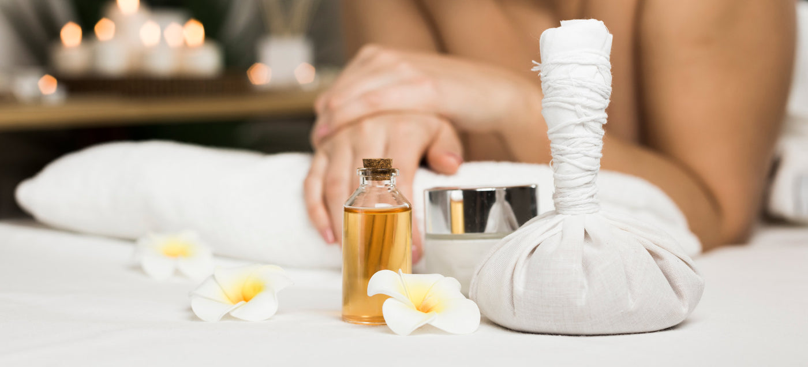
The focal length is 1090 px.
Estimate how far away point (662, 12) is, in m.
0.808
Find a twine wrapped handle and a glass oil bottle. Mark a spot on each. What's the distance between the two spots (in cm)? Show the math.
Twine wrapped handle: pixel (575, 124), depth ≈ 54.7 cm
Glass oil bottle: pixel (373, 239), depth ≈ 57.7 cm
Difference across the image ≈ 11.8 cm
Depth difference = 57.7 - 54.7 = 3.0 cm
Distance = √(difference across the image² + depth difference²) = √(11.8² + 3.0²) = 12.2 cm
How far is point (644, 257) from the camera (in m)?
0.542
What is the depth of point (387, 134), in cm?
72.4
